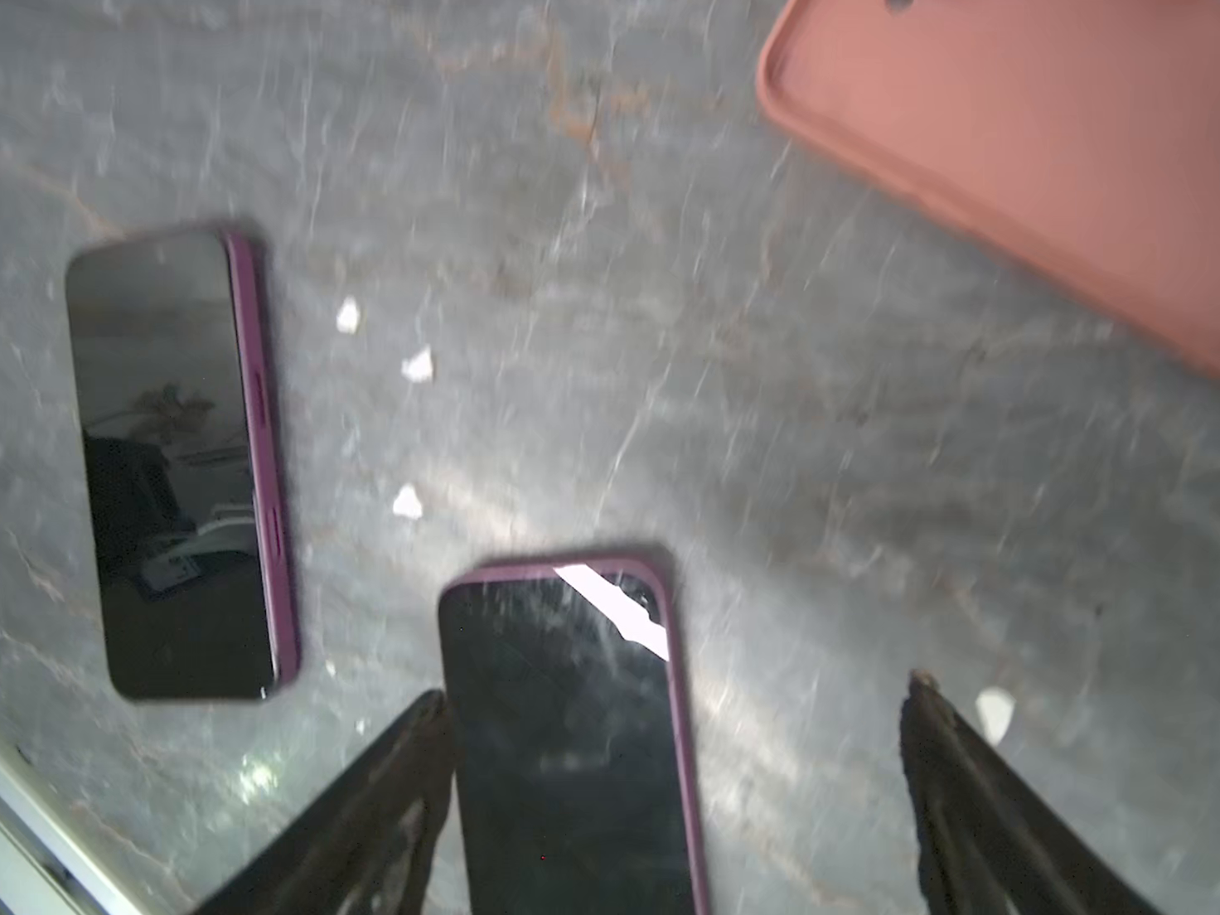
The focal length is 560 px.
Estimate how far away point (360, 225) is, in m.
0.183
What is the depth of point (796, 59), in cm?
15.7
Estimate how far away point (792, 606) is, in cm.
16.0
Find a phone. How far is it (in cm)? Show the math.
Pixel: (163, 296)
Endpoints: (156, 236), (206, 698)
Size in the image = √((206 - 156)² + (698 - 236)²) = 465 px
Real size ≈ 14.5 cm
Depth = focal length × real size / size in the image = 560 × 14.5 / 465 = 17.5 cm
